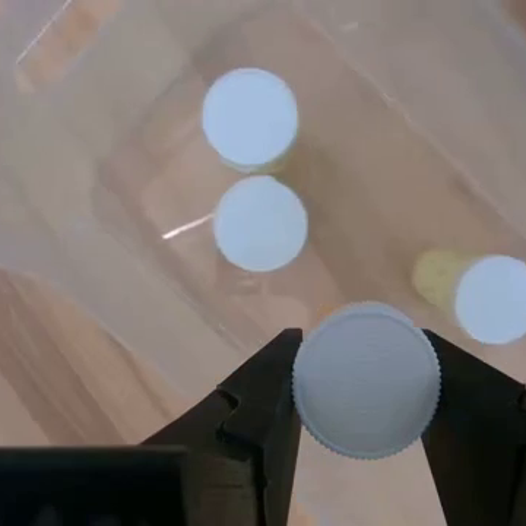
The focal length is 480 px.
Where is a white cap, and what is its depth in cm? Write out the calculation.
Position in the image: (367, 367)
Edges: (313, 436), (420, 330)
Size in pixels = √((420 − 313)² + (436 − 330)²) = 151 px
Physical size ≈ 2.5 cm
Distance = focal length × physical size / size in pixels = 480 × 2.5 / 151 = 7.9 cm
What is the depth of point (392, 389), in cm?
8.0
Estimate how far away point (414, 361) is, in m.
0.08
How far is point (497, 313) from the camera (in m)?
0.14
